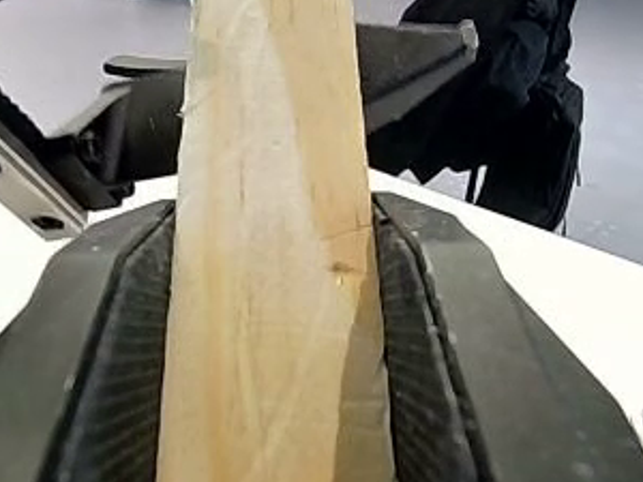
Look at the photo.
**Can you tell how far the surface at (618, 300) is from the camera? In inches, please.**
17.9

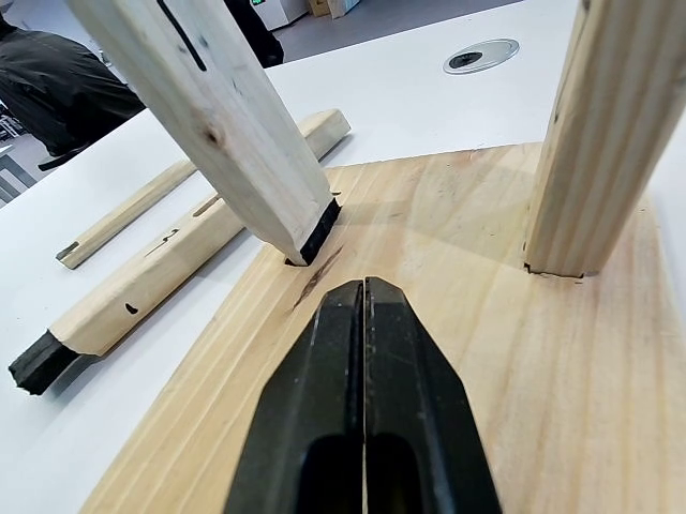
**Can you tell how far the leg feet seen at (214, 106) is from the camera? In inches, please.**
4.9

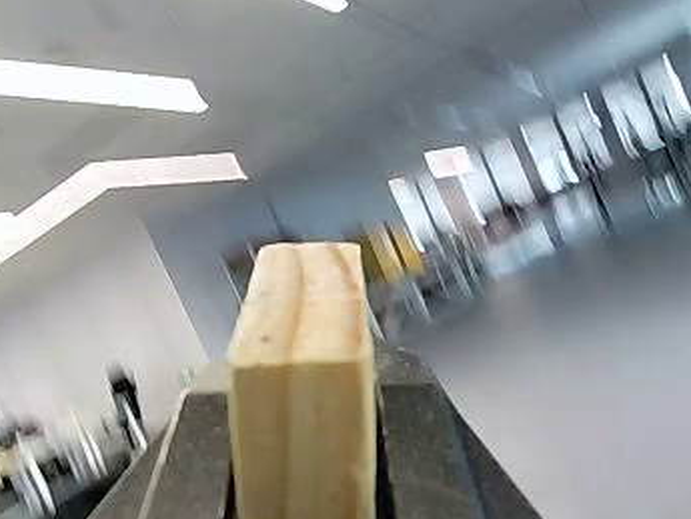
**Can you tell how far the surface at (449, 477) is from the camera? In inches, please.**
2.4

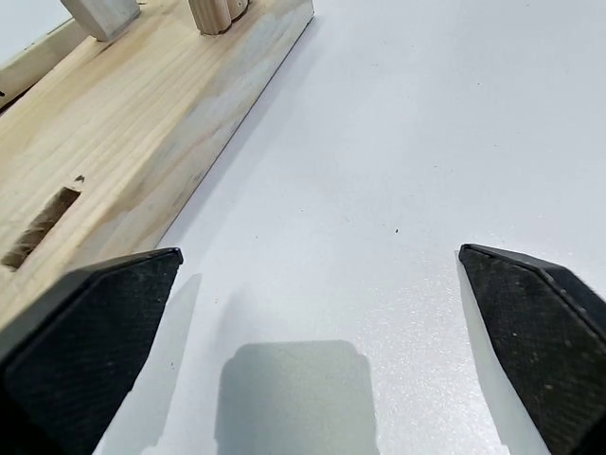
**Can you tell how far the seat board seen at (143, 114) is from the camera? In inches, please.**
5.5

